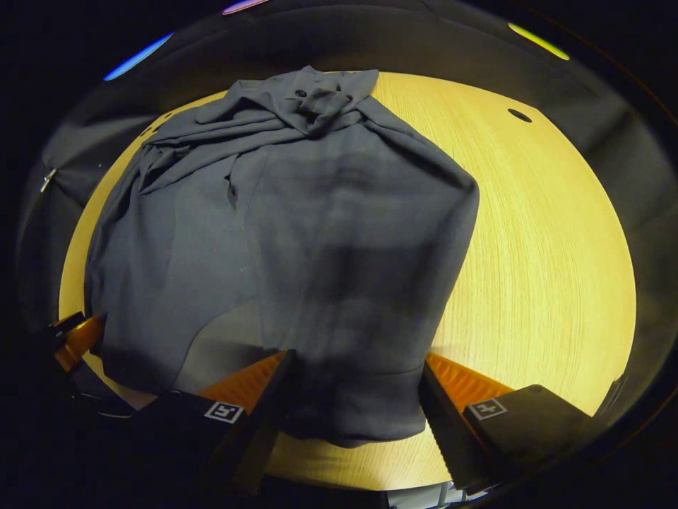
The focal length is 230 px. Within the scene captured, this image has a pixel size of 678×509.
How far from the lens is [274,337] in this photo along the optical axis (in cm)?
13.9

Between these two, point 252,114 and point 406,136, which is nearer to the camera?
point 406,136

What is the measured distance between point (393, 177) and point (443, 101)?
262 millimetres

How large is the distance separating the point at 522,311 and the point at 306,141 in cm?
27.1

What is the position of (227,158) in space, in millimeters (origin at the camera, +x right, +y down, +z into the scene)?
(-128, -125, 214)

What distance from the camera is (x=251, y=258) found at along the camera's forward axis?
0.166 meters

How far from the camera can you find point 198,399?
0.206 ft

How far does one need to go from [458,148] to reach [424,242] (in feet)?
0.514

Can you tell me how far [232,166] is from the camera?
0.209 metres

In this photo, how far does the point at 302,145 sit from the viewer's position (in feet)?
0.691

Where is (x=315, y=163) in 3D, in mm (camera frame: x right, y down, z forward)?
(-23, -98, 198)

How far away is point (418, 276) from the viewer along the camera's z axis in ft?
0.460

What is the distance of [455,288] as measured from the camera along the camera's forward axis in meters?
0.143

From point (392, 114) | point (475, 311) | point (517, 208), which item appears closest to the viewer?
point (475, 311)

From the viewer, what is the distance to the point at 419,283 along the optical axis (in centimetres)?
13.7

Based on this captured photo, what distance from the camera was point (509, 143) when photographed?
206 millimetres

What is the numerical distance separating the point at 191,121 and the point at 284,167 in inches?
10.26

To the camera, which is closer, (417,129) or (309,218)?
(309,218)

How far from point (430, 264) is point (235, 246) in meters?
0.151

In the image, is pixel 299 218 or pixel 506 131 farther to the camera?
pixel 506 131

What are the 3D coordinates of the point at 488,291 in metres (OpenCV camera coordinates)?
(0.110, 0.030, 0.138)

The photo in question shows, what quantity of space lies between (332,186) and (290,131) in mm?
108

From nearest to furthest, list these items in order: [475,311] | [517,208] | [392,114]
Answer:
[475,311] < [517,208] < [392,114]
